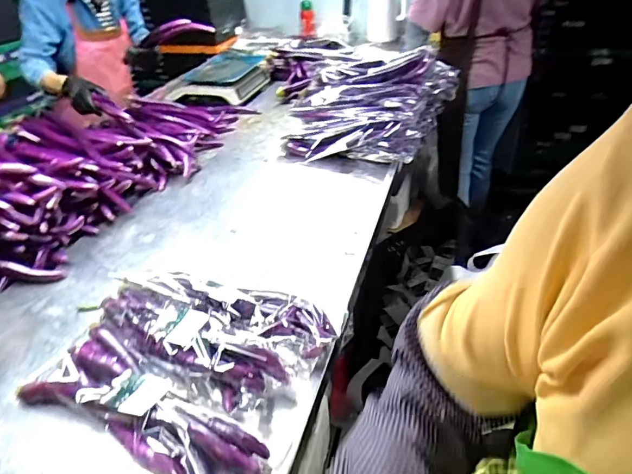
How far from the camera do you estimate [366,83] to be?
1.401m

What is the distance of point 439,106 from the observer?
1.498 m

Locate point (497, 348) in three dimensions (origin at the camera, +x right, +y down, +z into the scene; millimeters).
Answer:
(125, 77, 299)

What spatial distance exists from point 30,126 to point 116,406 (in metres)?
0.882

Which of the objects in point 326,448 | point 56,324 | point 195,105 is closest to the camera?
point 56,324

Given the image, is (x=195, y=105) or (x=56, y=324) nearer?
(x=56, y=324)

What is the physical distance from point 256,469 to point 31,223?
26.32 inches

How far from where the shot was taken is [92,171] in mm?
1018

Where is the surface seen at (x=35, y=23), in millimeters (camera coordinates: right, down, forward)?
(-879, -669, 1356)

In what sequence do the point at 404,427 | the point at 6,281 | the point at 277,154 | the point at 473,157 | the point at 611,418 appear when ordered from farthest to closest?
the point at 473,157 → the point at 277,154 → the point at 6,281 → the point at 404,427 → the point at 611,418

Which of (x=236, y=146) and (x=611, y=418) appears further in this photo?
(x=236, y=146)

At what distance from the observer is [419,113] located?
137.6cm

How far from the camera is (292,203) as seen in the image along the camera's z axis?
1.357 metres

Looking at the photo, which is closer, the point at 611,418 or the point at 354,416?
the point at 611,418

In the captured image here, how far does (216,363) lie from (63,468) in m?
0.233

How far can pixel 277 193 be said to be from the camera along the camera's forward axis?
1.341 m

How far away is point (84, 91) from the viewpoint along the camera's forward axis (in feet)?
4.164

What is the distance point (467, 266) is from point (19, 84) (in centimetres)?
210.2

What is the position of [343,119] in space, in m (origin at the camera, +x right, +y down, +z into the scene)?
(0.085, -0.367, 1.353)

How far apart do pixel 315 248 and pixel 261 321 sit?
73.4 cm

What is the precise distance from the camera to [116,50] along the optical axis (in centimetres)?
146.6

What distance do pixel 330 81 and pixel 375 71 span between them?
154 mm

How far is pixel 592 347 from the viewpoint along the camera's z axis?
199 mm
